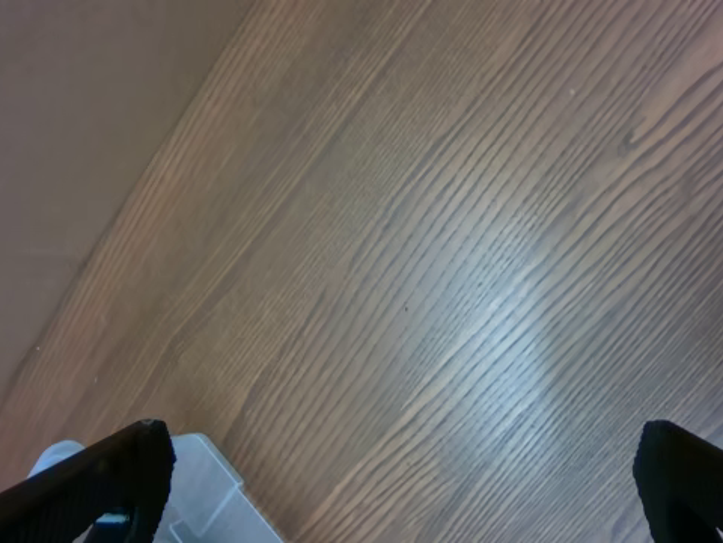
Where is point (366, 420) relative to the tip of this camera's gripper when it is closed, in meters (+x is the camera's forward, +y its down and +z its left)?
(0.317, 0.090, 0.001)

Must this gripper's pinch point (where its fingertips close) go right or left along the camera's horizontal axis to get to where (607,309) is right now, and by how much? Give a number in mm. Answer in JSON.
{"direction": "right", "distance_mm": 171}

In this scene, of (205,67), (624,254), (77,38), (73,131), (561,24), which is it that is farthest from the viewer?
(205,67)

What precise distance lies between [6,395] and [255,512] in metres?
0.37

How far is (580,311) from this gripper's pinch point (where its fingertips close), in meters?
0.29

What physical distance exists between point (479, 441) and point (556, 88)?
27.8cm

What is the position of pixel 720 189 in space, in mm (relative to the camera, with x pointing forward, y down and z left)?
(314, -56, -245)

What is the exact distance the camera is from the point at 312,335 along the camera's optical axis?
439mm

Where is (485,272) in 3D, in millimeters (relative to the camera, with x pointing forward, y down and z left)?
(378, 1, -98)

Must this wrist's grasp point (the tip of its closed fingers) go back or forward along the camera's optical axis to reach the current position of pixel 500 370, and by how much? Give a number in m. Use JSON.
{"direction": "forward", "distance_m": 0.273}

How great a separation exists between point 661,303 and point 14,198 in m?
0.55

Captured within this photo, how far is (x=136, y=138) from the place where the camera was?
0.51m

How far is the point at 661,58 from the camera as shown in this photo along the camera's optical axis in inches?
13.16

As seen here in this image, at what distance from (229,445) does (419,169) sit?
30.8cm

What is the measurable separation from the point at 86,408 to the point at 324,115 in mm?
406

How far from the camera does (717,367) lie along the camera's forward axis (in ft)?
1.01

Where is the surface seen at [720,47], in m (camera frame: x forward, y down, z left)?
(0.319, -0.156, -0.250)

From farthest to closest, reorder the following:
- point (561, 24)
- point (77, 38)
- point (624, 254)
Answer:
point (77, 38) > point (561, 24) > point (624, 254)

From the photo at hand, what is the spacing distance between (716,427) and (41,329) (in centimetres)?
66.7

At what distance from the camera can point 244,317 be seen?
47.1cm

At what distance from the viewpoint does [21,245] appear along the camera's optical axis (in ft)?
1.65

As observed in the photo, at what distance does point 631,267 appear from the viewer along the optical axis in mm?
334

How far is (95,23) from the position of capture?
1.363 ft

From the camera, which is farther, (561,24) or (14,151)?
(14,151)

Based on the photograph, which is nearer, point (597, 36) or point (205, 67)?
point (597, 36)

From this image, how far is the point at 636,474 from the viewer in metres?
0.09

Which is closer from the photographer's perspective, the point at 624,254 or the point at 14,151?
the point at 624,254
